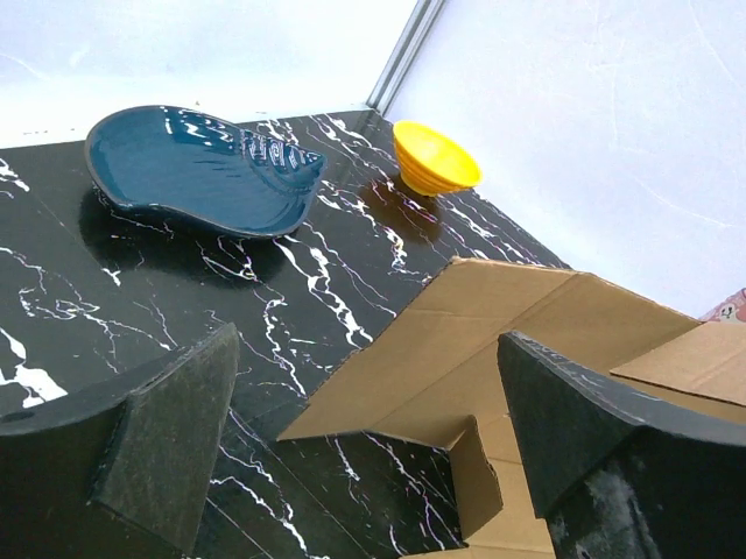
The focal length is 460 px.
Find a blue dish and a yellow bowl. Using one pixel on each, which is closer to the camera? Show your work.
Blue dish: at (164, 160), depth ≈ 35.8 cm
Yellow bowl: at (434, 174), depth ≈ 51.3 cm
Compare the depths: 35.8 < 51.3
Answer: blue dish
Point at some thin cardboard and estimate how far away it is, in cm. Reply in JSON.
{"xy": [423, 384], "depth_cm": 23.0}
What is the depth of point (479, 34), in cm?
64.7
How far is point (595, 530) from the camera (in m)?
0.082
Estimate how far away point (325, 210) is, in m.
0.445
